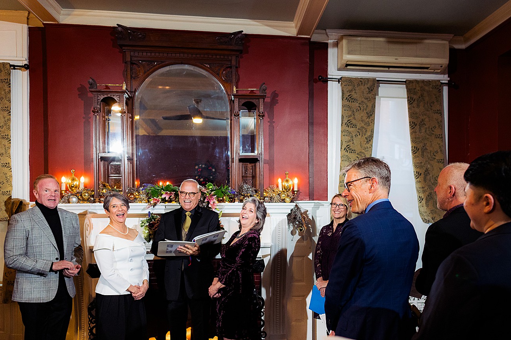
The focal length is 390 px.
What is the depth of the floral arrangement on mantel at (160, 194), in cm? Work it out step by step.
Opposite edges: (143, 193), (179, 187)
Actual size ~ 38.0 cm
Size in the image = sqrt((179 - 143)**2 + (193 - 187)**2) = 36 px
Depth = focal length * actual size / size in the image = 390 * 38.0 / 36 = 411.7 cm
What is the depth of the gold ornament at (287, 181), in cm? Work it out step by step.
Opposite edges: (287, 171), (286, 192)
Actual size ~ 23.7 cm
Size in the image = sqrt((287 - 286)**2 + (192 - 171)**2) = 21 px
Depth = focal length * actual size / size in the image = 390 * 23.7 / 21 = 440.1 cm
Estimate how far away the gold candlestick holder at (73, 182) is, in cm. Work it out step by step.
Opposite edges: (74, 169), (72, 192)
Actual size ~ 24.8 cm
Size in the image = sqrt((74 - 72)**2 + (192 - 169)**2) = 23 px
Depth = focal length * actual size / size in the image = 390 * 24.8 / 23 = 420.5 cm
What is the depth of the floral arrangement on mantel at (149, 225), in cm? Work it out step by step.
Opposite edges: (155, 214), (146, 240)
Actual size ~ 29.1 cm
Size in the image = sqrt((155 - 146)**2 + (240 - 214)**2) = 28 px
Depth = focal length * actual size / size in the image = 390 * 29.1 / 28 = 405.3 cm
